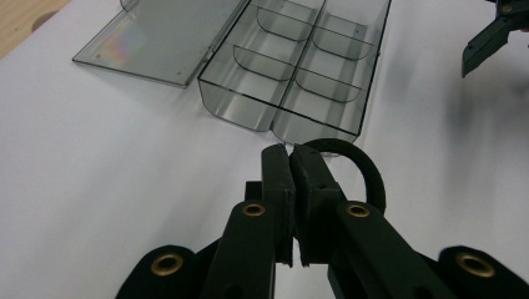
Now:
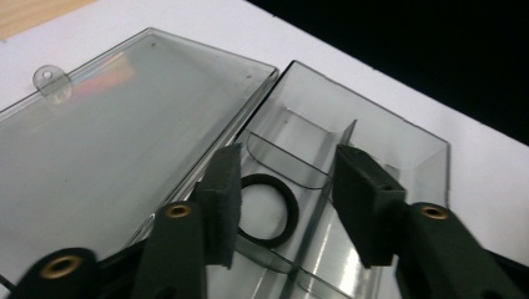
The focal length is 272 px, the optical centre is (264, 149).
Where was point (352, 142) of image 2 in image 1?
[329, 12]
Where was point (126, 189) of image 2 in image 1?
[190, 53]
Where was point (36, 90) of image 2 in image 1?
[122, 9]
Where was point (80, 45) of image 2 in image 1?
out of view
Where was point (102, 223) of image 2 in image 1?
[183, 70]
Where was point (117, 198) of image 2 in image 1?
[187, 58]
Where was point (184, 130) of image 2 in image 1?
[215, 20]
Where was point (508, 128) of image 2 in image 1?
out of view
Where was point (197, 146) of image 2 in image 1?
[226, 27]
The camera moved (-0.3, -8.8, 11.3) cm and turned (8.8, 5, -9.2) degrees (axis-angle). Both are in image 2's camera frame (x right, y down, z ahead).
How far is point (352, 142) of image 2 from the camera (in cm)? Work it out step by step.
In image 1: (329, 12)
Lens distortion: small
With the camera's turn undone = (329, 12) rotated by (-8.8, -5, 9.2) degrees = (318, 72)
Disparity in y = 72 - 142 = -70 px
Pixels from centre = 72 - 149 = -77 px
Depth = (focal length * move down - pixels from centre * move ahead) / disparity = (272 * (-8.8) - (-77) * 11.3) / (-70) = (-2393.6 - (-870.1)) / (-70) = -1523.5 / (-70) = 21.8 cm
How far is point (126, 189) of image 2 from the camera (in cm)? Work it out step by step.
In image 1: (190, 53)
Lens distortion: small
With the camera's turn undone = (190, 53) rotated by (-8.8, -5, 9.2) degrees = (181, 84)
Disparity in y = 84 - 189 = -105 px
Pixels from centre = 84 - 149 = -65 px
Depth = (focal length * move down - pixels from centre * move ahead) / disparity = (272 * (-8.8) - (-65) * 11.3) / (-105) = (-2393.6 - (-734.5)) / (-105) = -1659.1 / (-105) = 15.8 cm
